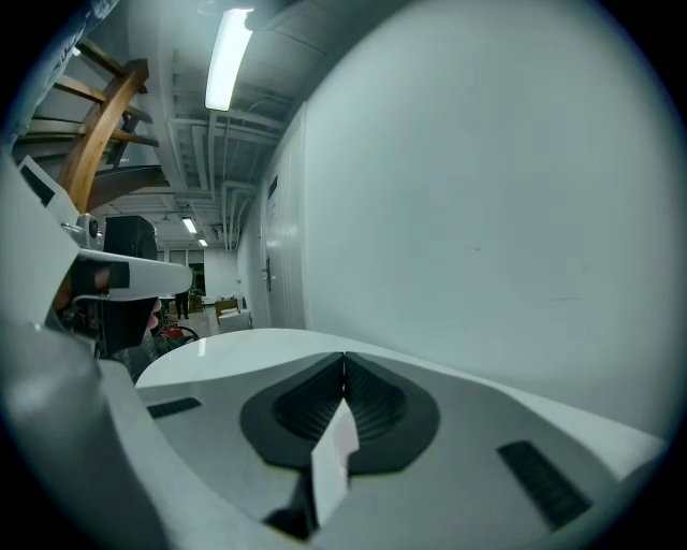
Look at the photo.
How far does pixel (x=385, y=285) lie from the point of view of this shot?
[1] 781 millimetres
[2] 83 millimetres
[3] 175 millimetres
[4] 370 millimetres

4

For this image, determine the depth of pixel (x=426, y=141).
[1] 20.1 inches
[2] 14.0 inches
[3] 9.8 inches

3

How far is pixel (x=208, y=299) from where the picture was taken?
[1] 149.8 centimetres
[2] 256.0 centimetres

2

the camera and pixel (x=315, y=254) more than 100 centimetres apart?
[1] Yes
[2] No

2

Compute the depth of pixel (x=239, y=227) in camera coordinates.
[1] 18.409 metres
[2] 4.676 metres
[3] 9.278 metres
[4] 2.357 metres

4

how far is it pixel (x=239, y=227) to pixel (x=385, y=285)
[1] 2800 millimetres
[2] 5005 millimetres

1

